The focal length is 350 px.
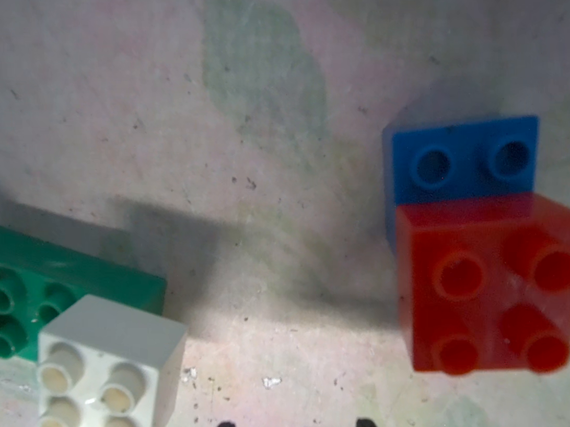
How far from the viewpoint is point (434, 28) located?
93 millimetres

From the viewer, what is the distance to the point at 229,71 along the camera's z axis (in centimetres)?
10.2

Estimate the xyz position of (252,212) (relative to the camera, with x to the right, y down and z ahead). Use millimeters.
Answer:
(-10, 0, 111)

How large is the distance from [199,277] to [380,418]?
81 millimetres

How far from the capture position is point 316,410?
0.128 metres

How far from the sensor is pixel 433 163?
0.081 m

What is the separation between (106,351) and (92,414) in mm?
18

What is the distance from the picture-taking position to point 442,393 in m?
0.119

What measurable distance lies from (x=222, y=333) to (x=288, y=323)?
24 millimetres

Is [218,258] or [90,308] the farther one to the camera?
[218,258]

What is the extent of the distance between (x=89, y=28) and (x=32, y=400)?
139 millimetres

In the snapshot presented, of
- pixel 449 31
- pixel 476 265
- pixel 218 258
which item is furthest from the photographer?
pixel 218 258

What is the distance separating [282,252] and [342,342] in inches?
1.42

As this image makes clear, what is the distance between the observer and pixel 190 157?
4.32 inches

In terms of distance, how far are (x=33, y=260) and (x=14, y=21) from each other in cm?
6.7

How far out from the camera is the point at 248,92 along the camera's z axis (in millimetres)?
103

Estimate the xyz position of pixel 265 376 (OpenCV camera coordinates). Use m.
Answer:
(-0.007, 0.056, 0.127)

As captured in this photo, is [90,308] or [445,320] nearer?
[445,320]

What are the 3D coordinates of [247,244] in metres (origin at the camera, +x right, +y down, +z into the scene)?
(-0.012, 0.010, 0.114)

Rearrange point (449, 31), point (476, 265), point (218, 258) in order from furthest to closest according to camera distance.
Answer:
point (218, 258) → point (449, 31) → point (476, 265)

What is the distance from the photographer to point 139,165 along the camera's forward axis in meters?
0.112

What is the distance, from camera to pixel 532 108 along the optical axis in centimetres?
9.4
